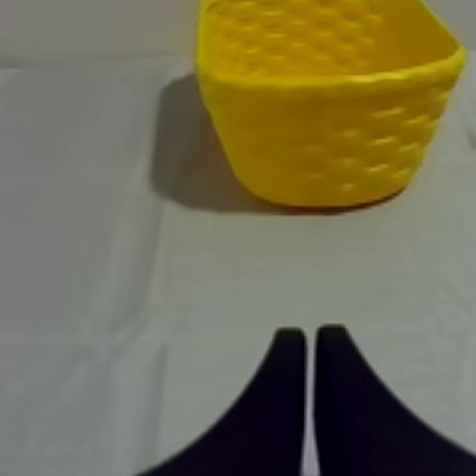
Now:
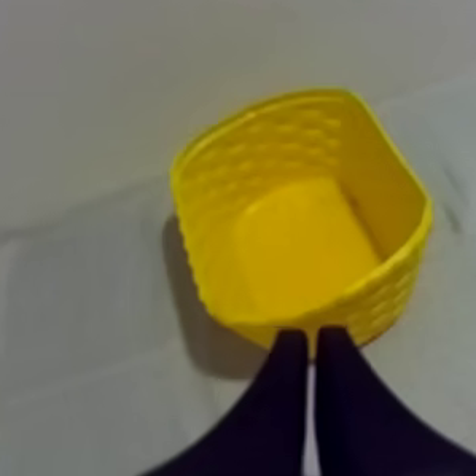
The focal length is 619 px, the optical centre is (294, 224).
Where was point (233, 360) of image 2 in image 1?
[195, 193]
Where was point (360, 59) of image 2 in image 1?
hidden
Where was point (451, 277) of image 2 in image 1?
[460, 180]
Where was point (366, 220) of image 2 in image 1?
hidden
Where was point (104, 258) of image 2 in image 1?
[95, 98]
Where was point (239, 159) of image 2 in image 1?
[270, 26]
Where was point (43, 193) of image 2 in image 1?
[60, 33]
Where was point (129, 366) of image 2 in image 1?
[78, 178]
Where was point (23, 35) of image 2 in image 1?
out of view
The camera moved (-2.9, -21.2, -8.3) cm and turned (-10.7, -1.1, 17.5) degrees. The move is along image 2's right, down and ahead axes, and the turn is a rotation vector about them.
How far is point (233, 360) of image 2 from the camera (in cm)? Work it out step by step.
Match in image 1: (195, 193)
Lens distortion: small
Without the rotation = (195, 193) rotated by (10.7, 1.1, -17.5) degrees = (182, 107)
Disparity in y = 107 − 360 = -253 px
Pixels from centre = 107 − 224 = -117 px
Depth = (focal length × move down − pixels from centre × move ahead) / disparity = (619 × (-21.2) − (-117) × (-8.3)) / (-253) = (-13122.8 − 971.1) / (-253) = -14093.9 / (-253) = 55.7 cm
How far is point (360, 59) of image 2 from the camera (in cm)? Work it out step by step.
Match in image 1: hidden, so can't triangulate
Estimated depth ≈ 66.9 cm
